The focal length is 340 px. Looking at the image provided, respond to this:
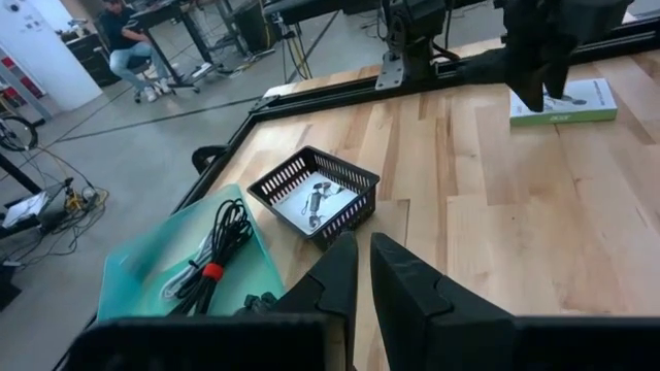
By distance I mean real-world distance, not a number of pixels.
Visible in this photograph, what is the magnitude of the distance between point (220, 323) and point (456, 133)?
65.9 centimetres

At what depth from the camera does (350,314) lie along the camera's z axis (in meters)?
0.062

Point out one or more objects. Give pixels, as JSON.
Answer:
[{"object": "person", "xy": [130, 41]}]

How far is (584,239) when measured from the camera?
0.390 m

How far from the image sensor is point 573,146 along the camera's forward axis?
1.687ft

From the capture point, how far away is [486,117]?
64.4cm

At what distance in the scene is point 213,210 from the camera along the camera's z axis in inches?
21.17

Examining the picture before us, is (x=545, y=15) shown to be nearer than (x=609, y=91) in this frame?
Yes

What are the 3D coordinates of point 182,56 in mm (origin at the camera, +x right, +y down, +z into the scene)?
(-2341, -2064, 5158)

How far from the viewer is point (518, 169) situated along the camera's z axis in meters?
0.512

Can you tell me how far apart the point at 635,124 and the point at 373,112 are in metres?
0.478

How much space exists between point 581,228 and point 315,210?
0.363 m

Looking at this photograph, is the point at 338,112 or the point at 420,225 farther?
the point at 338,112

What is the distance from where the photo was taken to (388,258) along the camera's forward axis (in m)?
0.085

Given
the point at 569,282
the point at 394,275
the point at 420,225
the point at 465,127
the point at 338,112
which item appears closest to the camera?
the point at 394,275

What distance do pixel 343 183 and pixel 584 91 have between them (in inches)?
18.23

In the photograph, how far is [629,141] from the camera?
488 mm

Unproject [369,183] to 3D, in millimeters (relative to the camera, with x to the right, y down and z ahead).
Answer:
(56, -7, 509)
